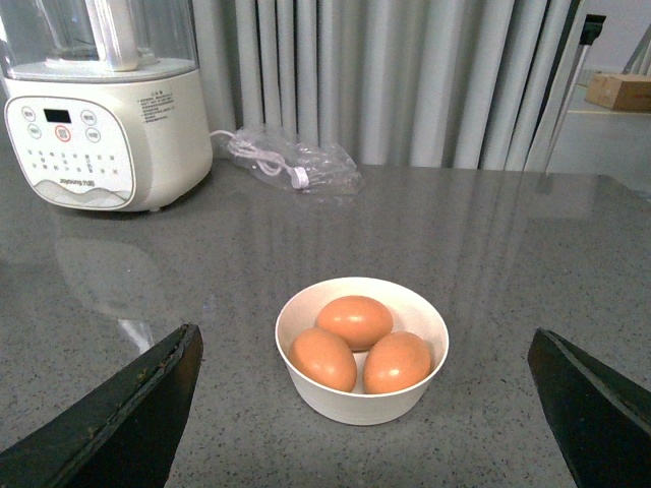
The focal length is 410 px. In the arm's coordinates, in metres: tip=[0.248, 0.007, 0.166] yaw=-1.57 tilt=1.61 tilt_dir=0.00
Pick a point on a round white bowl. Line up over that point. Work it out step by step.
Round white bowl: at (356, 410)
Where the gripper would land: below the image
Offset right in the image: about 0.008 m
Offset up in the image: about 0.095 m
Image right, in the arm's axes = (cos(yaw), sin(yaw)) = (cos(-1.57), sin(-1.57)) = (0.001, -1.000)
Image up, in the arm's axes = (-sin(yaw), cos(yaw)) = (1.000, 0.001)
Move = offset right * image right + offset up * image up = 0.008 * (0.001, -1.000) + 0.095 * (1.000, 0.001) = (0.095, -0.008) m
Goal = tip + move = (0.248, 0.007) + (0.095, -0.008) = (0.343, -0.001) m
Distance to move = sqrt(0.095^2 + (-0.008)^2) = 0.095 m
Lined up before the move (within 0.02 m)? 0.095 >= 0.02, so no
